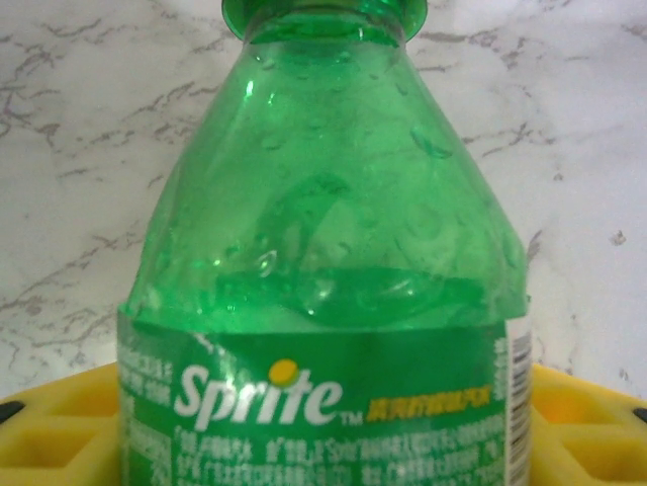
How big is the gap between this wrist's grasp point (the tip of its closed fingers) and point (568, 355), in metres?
0.06

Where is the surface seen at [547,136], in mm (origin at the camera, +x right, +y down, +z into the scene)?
(59, -27, 103)

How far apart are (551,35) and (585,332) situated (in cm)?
7.8

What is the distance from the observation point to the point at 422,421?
4.6 cm

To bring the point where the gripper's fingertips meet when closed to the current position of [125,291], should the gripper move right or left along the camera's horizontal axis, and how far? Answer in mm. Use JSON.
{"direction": "left", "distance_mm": 51}

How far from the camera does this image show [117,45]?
102 mm

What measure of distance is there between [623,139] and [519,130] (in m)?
0.03

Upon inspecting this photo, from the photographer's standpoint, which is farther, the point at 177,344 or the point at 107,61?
the point at 107,61

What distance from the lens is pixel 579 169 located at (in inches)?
4.04

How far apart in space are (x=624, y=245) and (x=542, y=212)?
0.02 m

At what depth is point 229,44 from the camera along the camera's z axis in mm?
102

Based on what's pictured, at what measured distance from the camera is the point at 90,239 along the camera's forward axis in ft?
0.33

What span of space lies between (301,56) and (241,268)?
0.04 m

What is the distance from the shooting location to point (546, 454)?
56mm

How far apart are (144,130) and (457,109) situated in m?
0.08

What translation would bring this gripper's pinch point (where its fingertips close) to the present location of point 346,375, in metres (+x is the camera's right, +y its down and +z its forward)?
(0.002, -0.014, -0.050)

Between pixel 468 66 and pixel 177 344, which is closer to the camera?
pixel 177 344

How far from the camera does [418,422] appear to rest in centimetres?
4.6

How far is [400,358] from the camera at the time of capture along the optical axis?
0.05 m

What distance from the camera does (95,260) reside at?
0.328 ft

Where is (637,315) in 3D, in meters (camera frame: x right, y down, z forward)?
(0.082, 0.019, 0.102)

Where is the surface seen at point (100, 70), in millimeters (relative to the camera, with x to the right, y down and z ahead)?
(-57, -44, 101)

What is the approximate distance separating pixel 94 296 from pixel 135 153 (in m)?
0.04

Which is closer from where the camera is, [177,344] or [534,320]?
[177,344]
